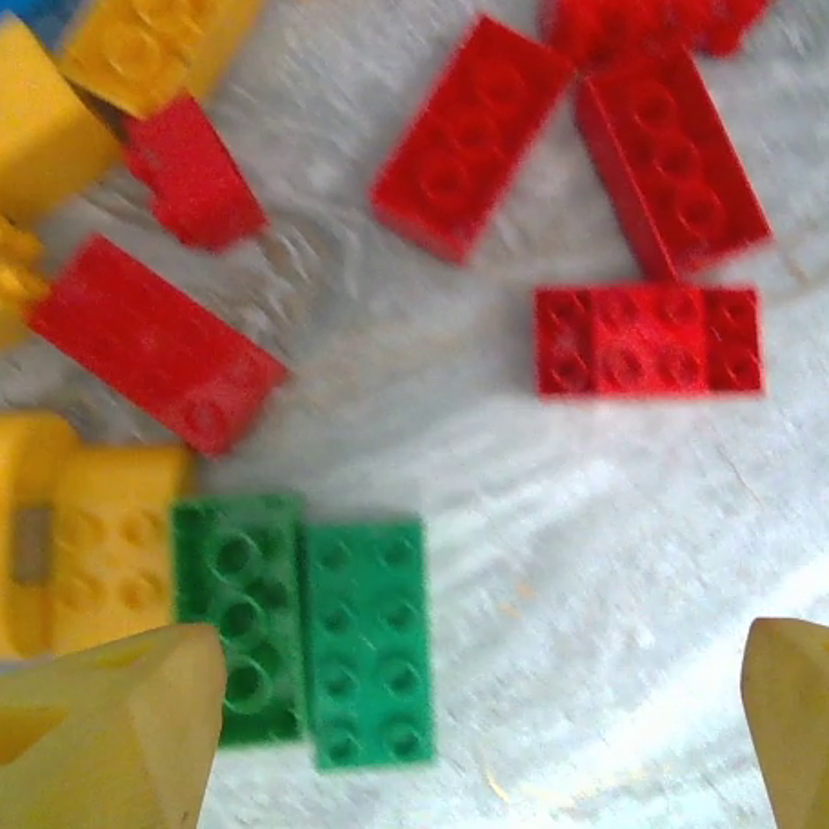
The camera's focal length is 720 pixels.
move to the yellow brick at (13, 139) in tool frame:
Left by 120 mm / up by 53 mm / forward by 123 mm
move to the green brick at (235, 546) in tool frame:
Left by 64 mm / down by 45 mm / forward by 82 mm
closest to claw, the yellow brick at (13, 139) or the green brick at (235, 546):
The green brick
